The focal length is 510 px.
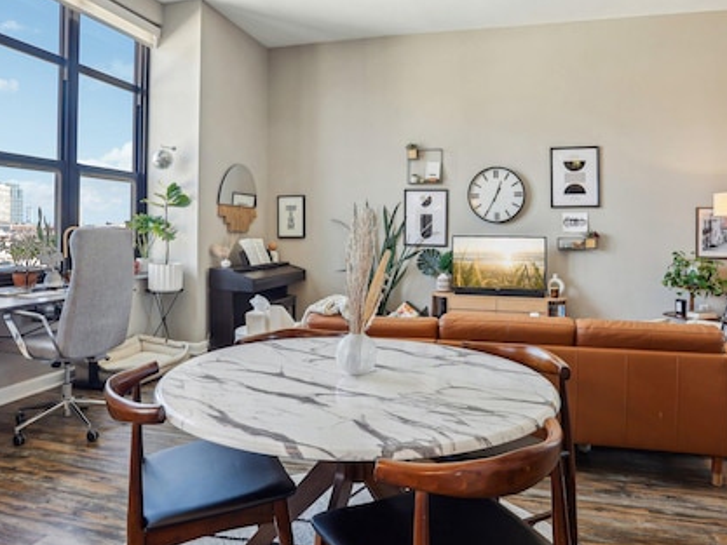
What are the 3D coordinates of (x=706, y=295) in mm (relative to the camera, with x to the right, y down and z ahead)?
(3209, 202, 4739)

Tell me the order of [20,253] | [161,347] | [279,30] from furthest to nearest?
[279,30], [161,347], [20,253]

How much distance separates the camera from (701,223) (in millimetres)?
4784

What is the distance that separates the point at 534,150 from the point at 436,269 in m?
1.59

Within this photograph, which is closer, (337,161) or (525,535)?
(525,535)

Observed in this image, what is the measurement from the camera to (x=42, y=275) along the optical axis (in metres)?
3.67

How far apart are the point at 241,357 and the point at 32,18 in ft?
11.5

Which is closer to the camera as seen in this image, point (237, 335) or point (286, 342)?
point (286, 342)

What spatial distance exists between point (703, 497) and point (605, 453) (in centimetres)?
51

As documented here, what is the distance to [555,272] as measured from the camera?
16.8 ft

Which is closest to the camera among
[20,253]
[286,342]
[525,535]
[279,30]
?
[525,535]

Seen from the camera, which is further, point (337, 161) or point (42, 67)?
point (337, 161)

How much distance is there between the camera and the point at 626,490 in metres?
2.38

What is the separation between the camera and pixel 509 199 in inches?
207

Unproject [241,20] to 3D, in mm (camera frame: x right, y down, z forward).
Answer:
(-1246, -2588, 5053)

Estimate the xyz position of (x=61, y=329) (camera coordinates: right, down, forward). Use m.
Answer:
(-1.72, 0.32, 2.95)

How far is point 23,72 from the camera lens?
3611 millimetres

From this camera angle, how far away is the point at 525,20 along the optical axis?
498cm

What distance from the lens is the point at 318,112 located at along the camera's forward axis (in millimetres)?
5751

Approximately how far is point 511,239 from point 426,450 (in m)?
4.38

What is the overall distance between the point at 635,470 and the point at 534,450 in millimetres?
1986

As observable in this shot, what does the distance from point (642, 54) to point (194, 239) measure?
4667 millimetres

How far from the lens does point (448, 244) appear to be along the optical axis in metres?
5.47
